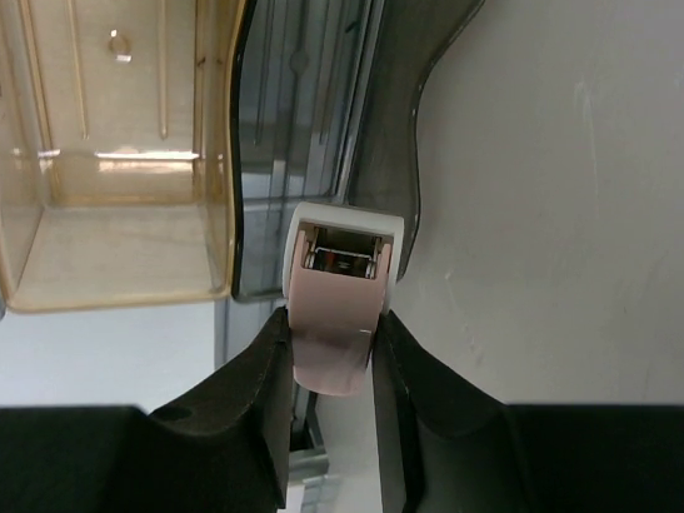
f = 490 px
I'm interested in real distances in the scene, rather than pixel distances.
Q1. Between the spot at x=405, y=13 and the spot at x=123, y=33, what's the distance? Use a full sentence.
A1. In the real scene, the spot at x=405, y=13 and the spot at x=123, y=33 are separated by 11.1 cm, point to point.

Q2. Work out how far the spot at x=128, y=134 is from the camera's viewpoint. Tell me briefly.
A2. The depth of the spot at x=128, y=134 is 21.1 cm.

Q3. Is the spot at x=445, y=282 out past 30 cm from the camera? Write 1 for yes and 0 for no.
A3. 0

Q4. What depth does the camera see the spot at x=418, y=20 at? Use a full sentence.
A4. In camera coordinates, the spot at x=418, y=20 has a depth of 18.7 cm.

Q5. Which is closer to the camera if you compare the spot at x=612, y=264 and the spot at x=405, y=13? Use a full sentence.
A5. In the depth comparison of the spot at x=612, y=264 and the spot at x=405, y=13, the closer one is the spot at x=612, y=264.

Q6. Depth to the spot at x=554, y=74, please. Use a full sentence.
A6. The distance from the camera to the spot at x=554, y=74 is 15.1 cm.

Q7. How far into the scene is the spot at x=123, y=33, counting from the camera? Use a full sentence.
A7. The range from the camera to the spot at x=123, y=33 is 18.7 cm.

